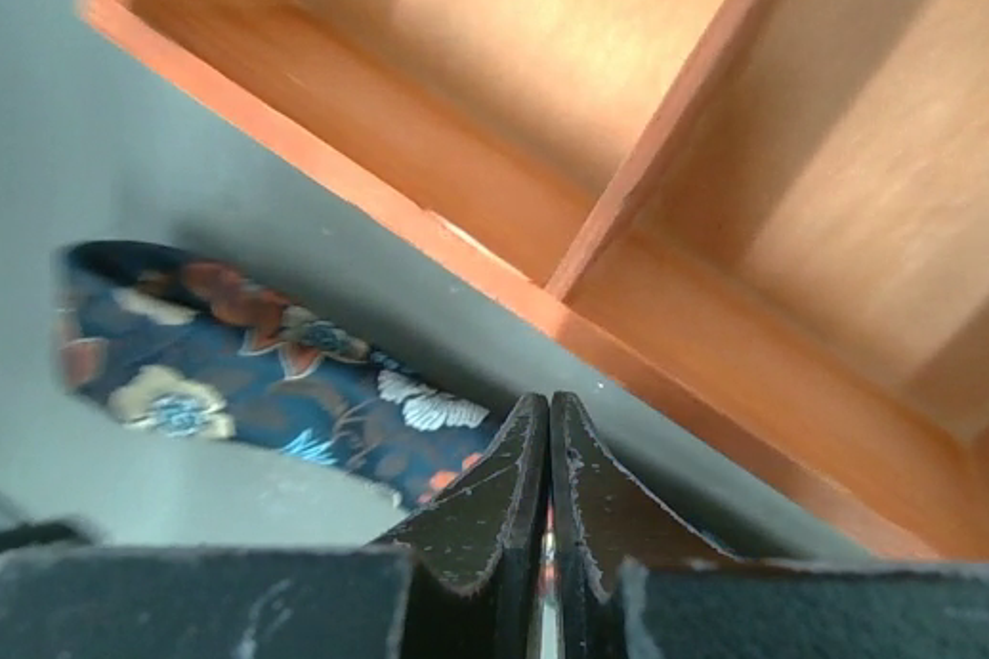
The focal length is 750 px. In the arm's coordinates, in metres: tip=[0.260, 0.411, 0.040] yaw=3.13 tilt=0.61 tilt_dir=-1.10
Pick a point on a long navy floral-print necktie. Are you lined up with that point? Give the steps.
Long navy floral-print necktie: at (189, 350)
Going straight down, the gripper lands at: (585, 364)
Error right in the image ≈ -0.084 m
Error up in the image ≈ 0.004 m
Image right, in the arm's axes = (cos(yaw), sin(yaw)) = (cos(3.13), sin(3.13)) = (-1.000, 0.012)
Image up, in the arm's axes = (-sin(yaw), cos(yaw)) = (-0.012, -1.000)
Move = error right × image right + error up × image up = -0.084 × (-1.000, 0.012) + 0.004 × (-0.012, -1.000) = (0.084, -0.005) m
Target = tip + move = (0.260, 0.411) + (0.084, -0.005) = (0.344, 0.406) m
Length of the move = √(0.084² + (-0.005)²) = 0.084 m
Lined up (within 0.02 m)? 0.084 ≥ 0.02, so no
